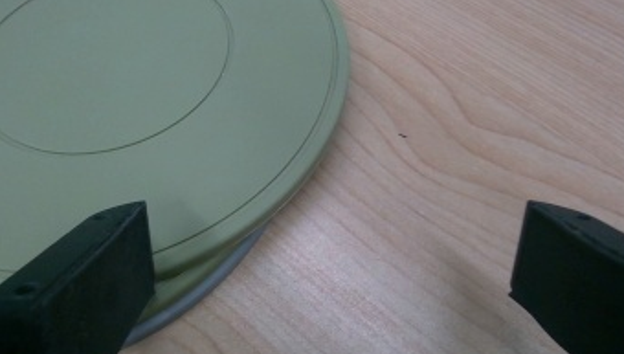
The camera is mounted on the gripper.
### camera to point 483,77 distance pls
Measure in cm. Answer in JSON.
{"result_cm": 15.1}

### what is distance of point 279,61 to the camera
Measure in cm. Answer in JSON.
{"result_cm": 11.8}

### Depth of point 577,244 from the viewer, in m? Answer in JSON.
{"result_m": 0.070}

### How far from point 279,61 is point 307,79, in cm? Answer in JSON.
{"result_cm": 1.1}

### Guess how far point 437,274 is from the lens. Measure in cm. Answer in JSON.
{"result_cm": 11.4}

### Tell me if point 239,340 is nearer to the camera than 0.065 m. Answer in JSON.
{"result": false}

